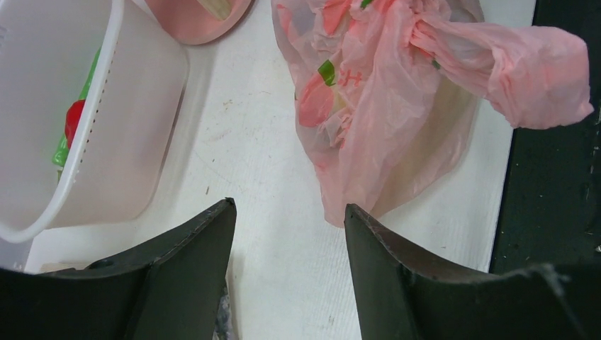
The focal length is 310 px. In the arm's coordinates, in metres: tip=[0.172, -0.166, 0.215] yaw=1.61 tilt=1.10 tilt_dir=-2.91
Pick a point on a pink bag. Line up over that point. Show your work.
Pink bag: pixel (395, 60)
Spot straight below the gripper: (361, 221)
Offset right in the picture ≈ 0.051 m
Offset up in the picture ≈ 0.106 m
Picture right, in the arm's axes = (cos(yaw), sin(yaw)) = (cos(1.61), sin(1.61)) = (-0.039, 0.999)
Picture up, in the arm's axes = (-sin(yaw), cos(yaw)) = (-0.999, -0.039)
Move = offset right * picture right + offset up * picture up = 0.051 * (-0.039, 0.999) + 0.106 * (-0.999, -0.039) = (-0.108, 0.047) m
Target = tip + move = (0.172, -0.166) + (-0.108, 0.047) = (0.064, -0.119) m
Length of the move = sqrt((-0.108)^2 + 0.047^2) = 0.118 m
Lined up already (within 0.02 m)? 0.118 >= 0.02, so no
